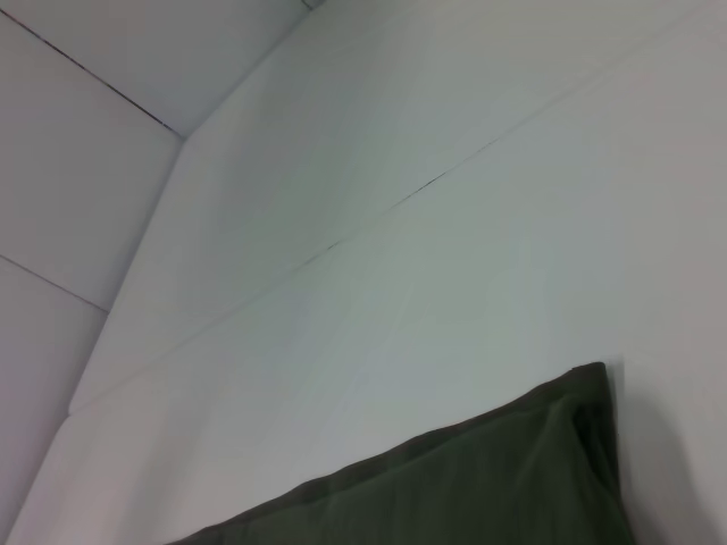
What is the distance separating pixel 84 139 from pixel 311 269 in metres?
0.766

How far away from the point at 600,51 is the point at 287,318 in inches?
12.62

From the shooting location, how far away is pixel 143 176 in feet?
4.101

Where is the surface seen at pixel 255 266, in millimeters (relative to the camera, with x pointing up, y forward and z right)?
(10, 722, -121)

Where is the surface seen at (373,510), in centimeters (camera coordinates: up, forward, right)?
(-11.9, 35.0, 0.2)

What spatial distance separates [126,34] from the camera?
45.94 inches

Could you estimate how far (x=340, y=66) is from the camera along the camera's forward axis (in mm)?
853

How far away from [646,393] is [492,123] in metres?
0.269

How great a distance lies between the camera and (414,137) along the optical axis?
0.593 meters

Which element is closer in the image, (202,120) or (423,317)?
(423,317)

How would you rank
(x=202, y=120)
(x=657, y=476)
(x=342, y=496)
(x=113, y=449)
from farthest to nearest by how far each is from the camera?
(x=202, y=120) > (x=113, y=449) > (x=342, y=496) > (x=657, y=476)

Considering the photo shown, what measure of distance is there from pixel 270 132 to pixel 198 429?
462mm

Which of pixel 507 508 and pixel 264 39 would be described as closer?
pixel 507 508

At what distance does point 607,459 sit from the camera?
0.925ft

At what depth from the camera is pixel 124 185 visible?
4.001ft

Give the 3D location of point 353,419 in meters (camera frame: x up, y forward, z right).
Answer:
(-0.092, 0.442, -0.010)

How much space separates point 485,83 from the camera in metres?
0.546

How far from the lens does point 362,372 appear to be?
46.2 centimetres

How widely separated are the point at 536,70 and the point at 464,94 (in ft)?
0.260

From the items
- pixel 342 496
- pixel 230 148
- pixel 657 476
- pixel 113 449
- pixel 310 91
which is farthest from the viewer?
pixel 230 148

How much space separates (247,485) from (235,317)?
22.3cm

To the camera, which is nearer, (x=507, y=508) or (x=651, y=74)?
(x=507, y=508)

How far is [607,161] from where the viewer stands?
38.7cm
